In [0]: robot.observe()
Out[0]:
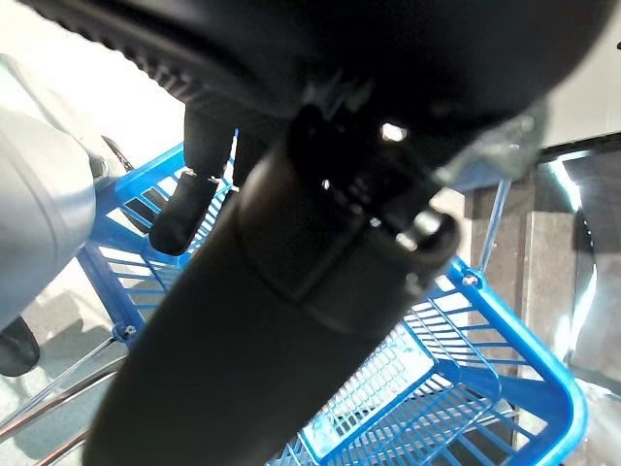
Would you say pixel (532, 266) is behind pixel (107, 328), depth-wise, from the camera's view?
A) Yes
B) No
A) Yes
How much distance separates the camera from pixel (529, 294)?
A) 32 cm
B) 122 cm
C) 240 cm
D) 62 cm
D) 62 cm
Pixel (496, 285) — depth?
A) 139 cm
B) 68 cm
B) 68 cm
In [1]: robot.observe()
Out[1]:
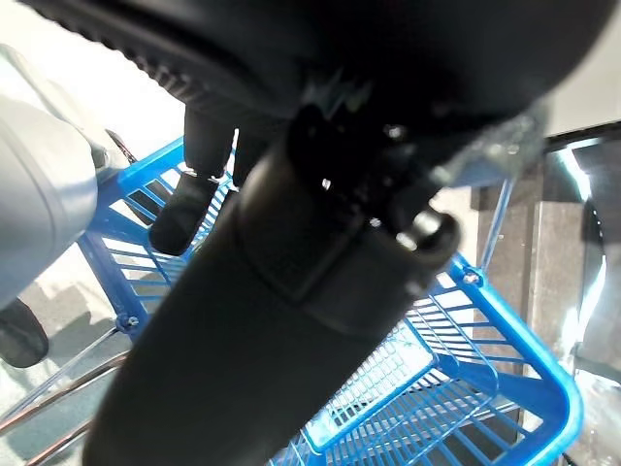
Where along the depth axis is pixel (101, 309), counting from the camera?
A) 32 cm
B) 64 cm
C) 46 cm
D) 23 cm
C) 46 cm
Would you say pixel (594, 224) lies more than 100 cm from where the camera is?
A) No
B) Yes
A) No
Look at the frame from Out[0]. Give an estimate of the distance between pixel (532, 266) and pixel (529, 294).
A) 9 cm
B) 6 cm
B) 6 cm
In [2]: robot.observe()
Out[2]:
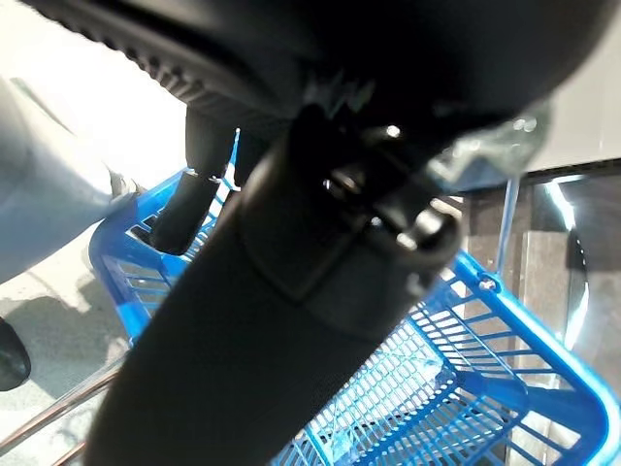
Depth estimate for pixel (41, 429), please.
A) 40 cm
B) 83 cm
A) 40 cm
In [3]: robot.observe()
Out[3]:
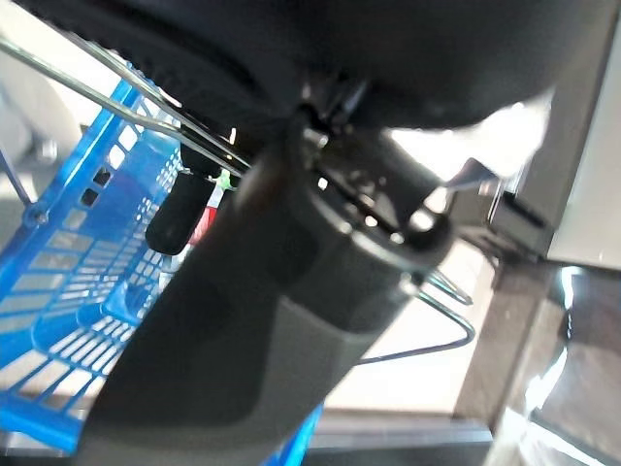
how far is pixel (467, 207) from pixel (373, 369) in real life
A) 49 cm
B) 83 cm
A) 49 cm
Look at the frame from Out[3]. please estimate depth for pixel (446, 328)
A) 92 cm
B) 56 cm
A) 92 cm
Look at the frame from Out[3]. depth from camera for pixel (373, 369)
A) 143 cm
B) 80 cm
B) 80 cm
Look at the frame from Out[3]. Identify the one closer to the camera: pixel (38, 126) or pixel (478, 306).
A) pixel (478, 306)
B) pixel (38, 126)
B) pixel (38, 126)
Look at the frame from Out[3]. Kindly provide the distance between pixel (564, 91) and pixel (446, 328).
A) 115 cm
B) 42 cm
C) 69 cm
C) 69 cm
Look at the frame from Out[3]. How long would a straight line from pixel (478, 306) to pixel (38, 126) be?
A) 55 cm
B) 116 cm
B) 116 cm
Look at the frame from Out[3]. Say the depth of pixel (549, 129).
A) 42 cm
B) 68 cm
B) 68 cm
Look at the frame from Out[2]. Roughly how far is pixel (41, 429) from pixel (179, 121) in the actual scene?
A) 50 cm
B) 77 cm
A) 50 cm
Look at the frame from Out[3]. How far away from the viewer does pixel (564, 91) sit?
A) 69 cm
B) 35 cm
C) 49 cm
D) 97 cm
A) 69 cm
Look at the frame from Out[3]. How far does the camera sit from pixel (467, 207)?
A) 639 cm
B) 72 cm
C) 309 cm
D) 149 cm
B) 72 cm
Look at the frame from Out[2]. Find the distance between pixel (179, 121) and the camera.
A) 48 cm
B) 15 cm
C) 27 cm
A) 48 cm
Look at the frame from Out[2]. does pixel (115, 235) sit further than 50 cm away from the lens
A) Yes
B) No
B) No
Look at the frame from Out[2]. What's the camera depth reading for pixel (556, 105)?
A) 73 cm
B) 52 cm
B) 52 cm
